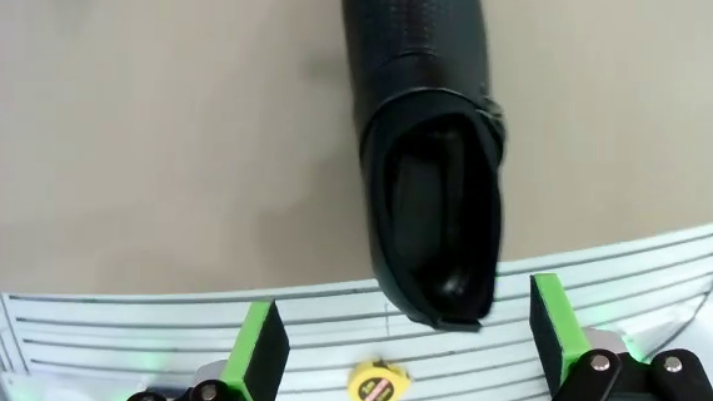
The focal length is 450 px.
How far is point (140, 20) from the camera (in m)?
0.252
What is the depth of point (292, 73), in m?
0.275
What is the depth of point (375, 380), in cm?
45.5
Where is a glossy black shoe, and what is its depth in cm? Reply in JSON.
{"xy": [429, 123], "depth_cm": 20.6}
